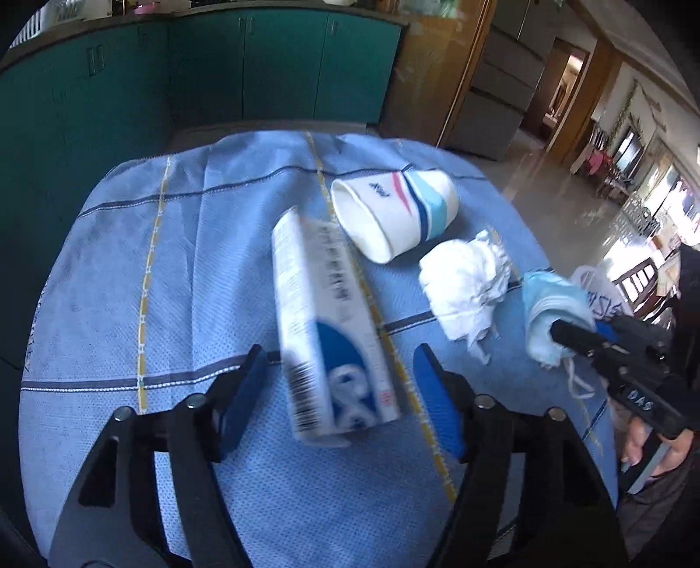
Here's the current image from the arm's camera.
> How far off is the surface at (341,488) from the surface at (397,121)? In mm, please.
1652
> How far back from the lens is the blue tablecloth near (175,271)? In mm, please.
167
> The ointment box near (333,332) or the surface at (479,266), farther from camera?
surface at (479,266)
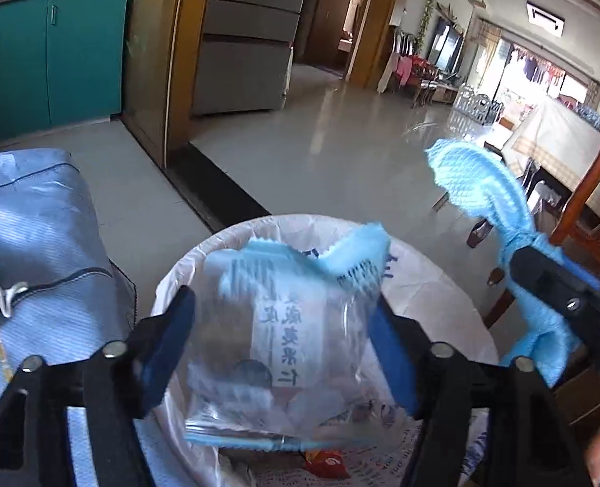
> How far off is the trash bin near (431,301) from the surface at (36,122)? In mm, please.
1771
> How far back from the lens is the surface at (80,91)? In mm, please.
1114
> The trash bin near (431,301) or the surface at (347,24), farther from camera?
surface at (347,24)
